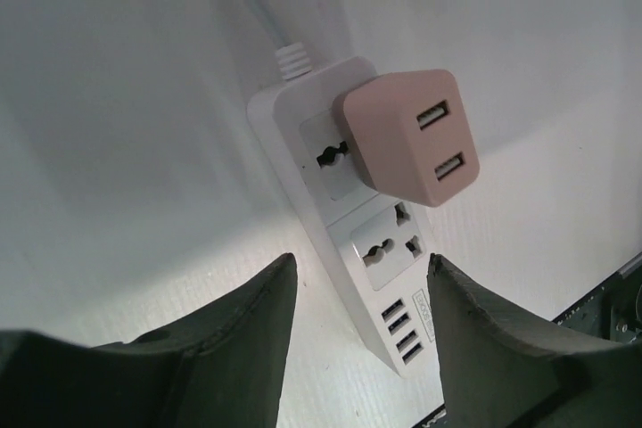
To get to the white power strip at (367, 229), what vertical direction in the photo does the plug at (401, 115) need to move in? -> down
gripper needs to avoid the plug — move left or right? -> left
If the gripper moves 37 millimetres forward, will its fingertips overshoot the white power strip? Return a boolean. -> true
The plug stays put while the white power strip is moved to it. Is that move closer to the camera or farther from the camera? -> closer
